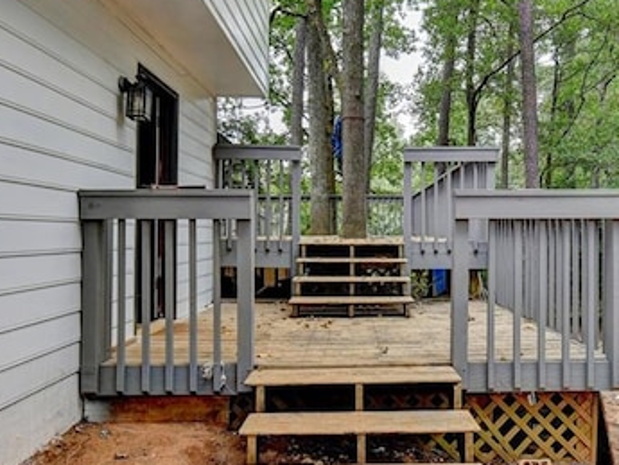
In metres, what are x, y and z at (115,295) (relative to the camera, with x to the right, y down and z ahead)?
(-1.35, 0.45, 3.82)

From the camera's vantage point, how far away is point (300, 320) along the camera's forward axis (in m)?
5.11

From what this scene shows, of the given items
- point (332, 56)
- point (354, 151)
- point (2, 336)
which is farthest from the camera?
point (332, 56)

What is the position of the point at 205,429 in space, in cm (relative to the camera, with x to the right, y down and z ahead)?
(-61, 118, 319)

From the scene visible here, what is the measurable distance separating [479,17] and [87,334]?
12.7 metres

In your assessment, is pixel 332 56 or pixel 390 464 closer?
pixel 390 464

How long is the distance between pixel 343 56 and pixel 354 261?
2.82 meters

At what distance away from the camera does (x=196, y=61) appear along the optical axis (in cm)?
536

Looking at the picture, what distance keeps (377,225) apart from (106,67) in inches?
243

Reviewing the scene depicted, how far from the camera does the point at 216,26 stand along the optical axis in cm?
421

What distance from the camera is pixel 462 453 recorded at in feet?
8.75

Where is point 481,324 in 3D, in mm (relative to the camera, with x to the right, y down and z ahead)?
(1530, 809, 4537)

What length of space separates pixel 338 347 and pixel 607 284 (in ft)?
5.91

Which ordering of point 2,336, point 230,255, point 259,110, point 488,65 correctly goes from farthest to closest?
point 259,110, point 488,65, point 230,255, point 2,336

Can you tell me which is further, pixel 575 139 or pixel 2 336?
pixel 575 139

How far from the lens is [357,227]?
6.51m

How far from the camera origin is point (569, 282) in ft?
10.5

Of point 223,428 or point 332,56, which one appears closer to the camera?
point 223,428

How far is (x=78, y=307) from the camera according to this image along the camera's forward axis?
3.32 meters

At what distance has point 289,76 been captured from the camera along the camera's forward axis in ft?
54.3

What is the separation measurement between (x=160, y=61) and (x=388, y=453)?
385 cm

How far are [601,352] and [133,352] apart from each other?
120 inches

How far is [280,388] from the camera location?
3.21 m
